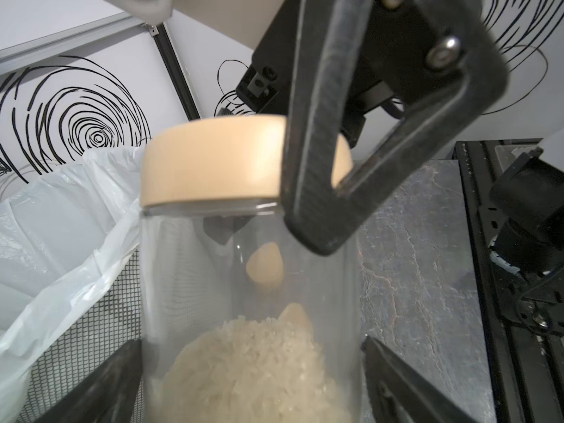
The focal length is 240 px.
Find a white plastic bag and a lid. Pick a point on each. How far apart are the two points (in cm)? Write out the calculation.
White plastic bag: at (10, 278), depth ≈ 27.0 cm
Lid: at (209, 159), depth ≈ 5.9 cm
Difference across the image ≈ 27.8 cm
Depth difference = 27.0 - 5.9 = 21.1 cm
Total distance = √(difference across the image² + depth difference²) = √(27.8² + 21.1²) = 34.9 cm
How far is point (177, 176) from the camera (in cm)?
6.2
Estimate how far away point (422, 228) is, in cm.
42.0
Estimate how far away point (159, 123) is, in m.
0.713
